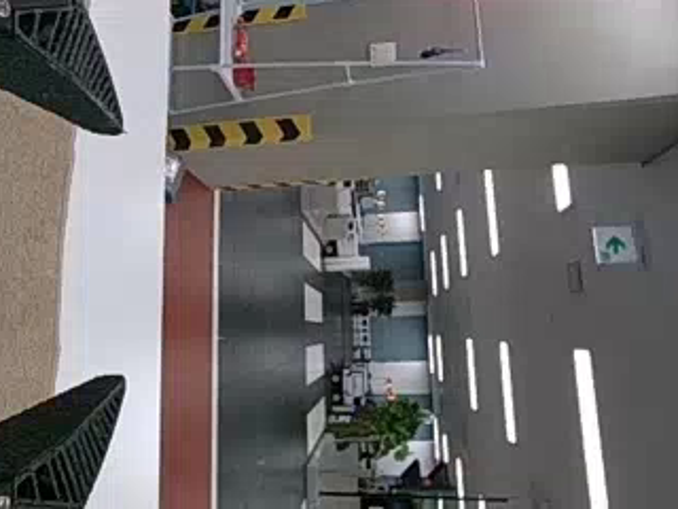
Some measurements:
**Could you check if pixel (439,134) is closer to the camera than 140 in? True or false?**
true

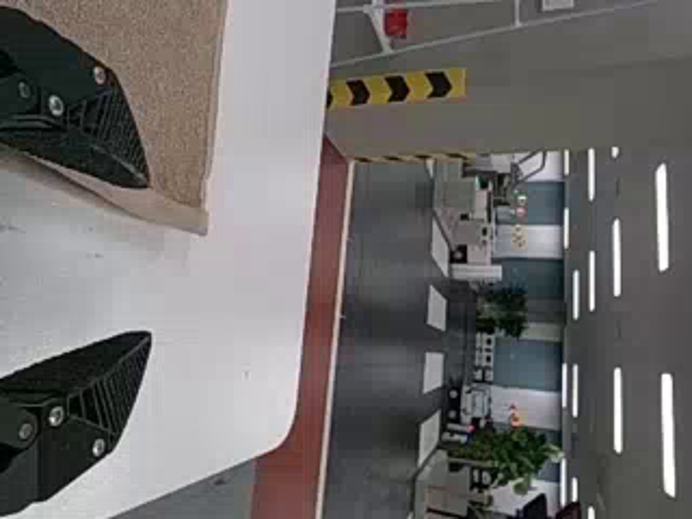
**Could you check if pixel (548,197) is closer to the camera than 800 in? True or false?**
true

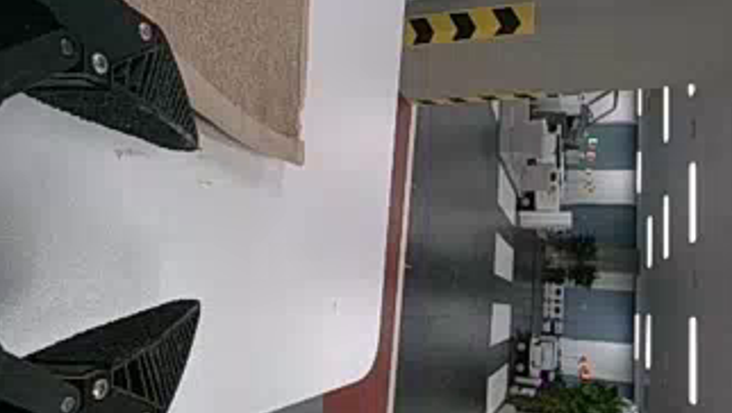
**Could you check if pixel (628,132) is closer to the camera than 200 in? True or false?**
false

